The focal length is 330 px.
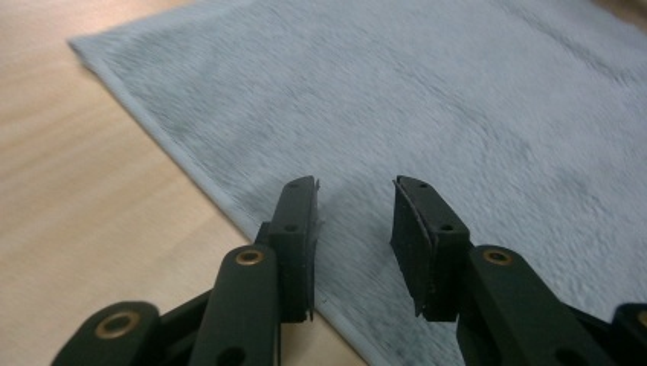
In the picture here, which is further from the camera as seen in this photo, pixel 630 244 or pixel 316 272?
pixel 630 244

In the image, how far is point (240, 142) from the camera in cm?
15.1

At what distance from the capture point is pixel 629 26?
11.85 inches

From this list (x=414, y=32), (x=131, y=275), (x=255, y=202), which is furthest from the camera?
(x=414, y=32)

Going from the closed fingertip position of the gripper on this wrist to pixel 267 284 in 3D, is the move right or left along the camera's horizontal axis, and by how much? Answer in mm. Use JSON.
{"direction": "left", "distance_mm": 20}

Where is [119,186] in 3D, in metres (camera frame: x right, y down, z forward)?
(-0.079, 0.001, 0.128)

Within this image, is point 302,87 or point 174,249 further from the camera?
point 302,87

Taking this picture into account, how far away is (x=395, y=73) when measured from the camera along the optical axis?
20.2 centimetres

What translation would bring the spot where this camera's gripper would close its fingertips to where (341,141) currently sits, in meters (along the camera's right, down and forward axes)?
(-0.001, -0.029, 0.052)

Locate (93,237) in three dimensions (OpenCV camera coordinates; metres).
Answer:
(-0.082, 0.019, 0.117)

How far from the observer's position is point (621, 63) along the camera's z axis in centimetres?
26.4

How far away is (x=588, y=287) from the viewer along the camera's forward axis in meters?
0.147

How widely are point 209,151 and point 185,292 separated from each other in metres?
0.060

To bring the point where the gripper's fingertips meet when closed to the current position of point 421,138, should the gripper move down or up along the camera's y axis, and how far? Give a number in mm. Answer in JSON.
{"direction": "up", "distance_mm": 32}

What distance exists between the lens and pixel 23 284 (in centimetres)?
10.5

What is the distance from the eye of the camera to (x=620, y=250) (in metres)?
0.166

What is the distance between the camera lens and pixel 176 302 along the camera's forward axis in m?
0.112

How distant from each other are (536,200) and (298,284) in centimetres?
15.2

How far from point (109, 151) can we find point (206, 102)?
4.7cm

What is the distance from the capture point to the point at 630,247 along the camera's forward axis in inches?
6.62

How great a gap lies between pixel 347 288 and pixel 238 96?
0.105 metres

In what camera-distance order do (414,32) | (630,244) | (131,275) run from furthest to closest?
(414,32) > (630,244) > (131,275)

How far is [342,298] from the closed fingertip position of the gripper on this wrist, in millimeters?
38

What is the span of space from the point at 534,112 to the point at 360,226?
15.5 cm

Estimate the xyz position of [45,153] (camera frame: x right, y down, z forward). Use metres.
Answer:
(-0.108, -0.012, 0.127)

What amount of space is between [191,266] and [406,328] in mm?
82
